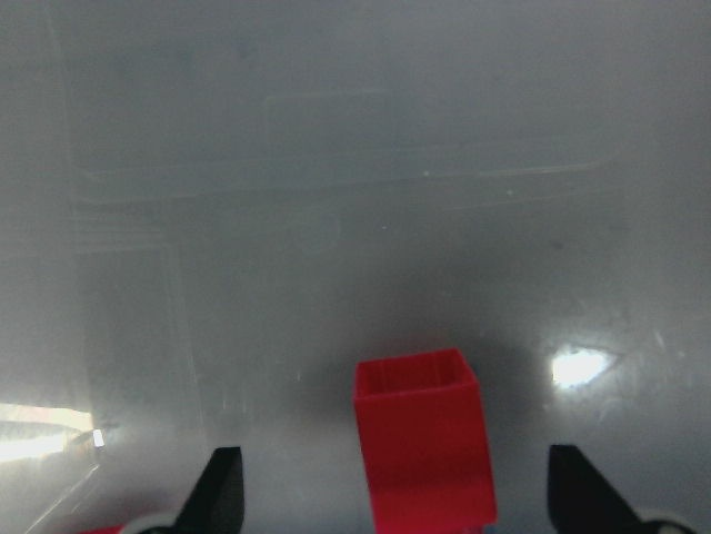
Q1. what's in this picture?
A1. a red, box-shaped object stands on a shiny grey surface between two dark gripper fingers.

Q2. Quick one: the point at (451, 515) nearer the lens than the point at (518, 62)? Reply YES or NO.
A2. YES

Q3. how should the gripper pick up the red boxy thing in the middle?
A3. center the fingers around it and close them gently on its left and right sides.

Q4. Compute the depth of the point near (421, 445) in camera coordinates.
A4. 12.4 centimeters

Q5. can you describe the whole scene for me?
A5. a red boxy object with a recessed top sits on a smooth, shiny grey surface, with a dark gripper finger on either side of it. bright light reflects off the surface on the left and right. a bit of something else red peeks in at the bottom left edge.

